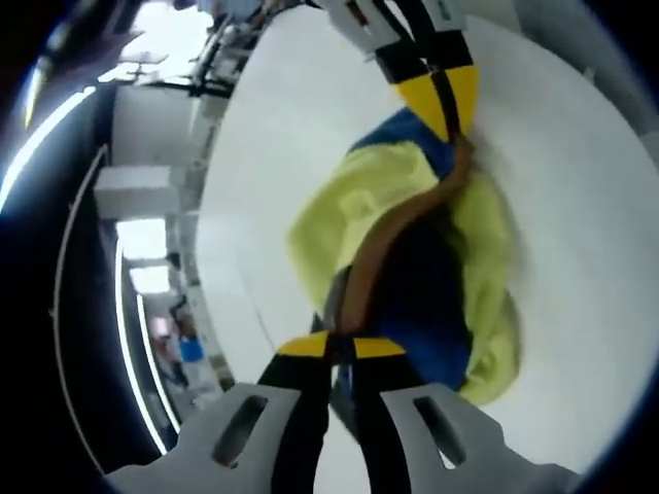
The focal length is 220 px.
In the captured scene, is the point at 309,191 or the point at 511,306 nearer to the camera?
the point at 511,306

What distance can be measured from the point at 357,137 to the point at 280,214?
16.8 cm

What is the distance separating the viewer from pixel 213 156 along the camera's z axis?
652 mm

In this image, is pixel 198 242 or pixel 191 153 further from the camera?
pixel 191 153

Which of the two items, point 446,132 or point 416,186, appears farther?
point 416,186

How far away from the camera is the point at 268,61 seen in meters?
0.361

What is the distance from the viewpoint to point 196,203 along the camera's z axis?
9.240 feet

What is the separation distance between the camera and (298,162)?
0.282 metres

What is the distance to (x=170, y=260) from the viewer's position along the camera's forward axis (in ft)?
7.443

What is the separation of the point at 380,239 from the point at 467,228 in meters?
0.065

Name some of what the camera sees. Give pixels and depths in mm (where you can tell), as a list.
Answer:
- garment (420, 269): 125 mm
- brown band (386, 243)

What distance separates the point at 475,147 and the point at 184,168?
380.7 cm

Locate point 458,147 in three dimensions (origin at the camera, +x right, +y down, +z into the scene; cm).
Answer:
(7.5, -5.8, 11.2)

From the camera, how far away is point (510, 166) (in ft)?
0.365

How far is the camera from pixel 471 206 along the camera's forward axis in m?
0.124

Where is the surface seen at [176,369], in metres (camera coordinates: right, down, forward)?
(-4.019, 3.189, 3.620)

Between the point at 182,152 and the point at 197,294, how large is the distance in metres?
3.517

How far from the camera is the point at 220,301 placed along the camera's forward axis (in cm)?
64.4
